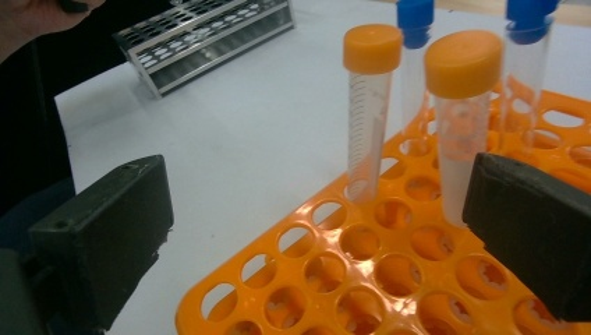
Would a person carrying the metal rack at (191, 38) over to the orange cap at (372, 43) have to move it toward the right or the left side of the photo?
(A) right (B) left
Answer:
A
Left or right: which way does the metal rack at (191, 38) travel to reach the blue-capped tube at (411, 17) in this shot?
(A) right (B) left
Answer:
A
Does the orange cap at (372, 43) measure narrower than 8 mm?
(A) Yes (B) No
Answer:
B
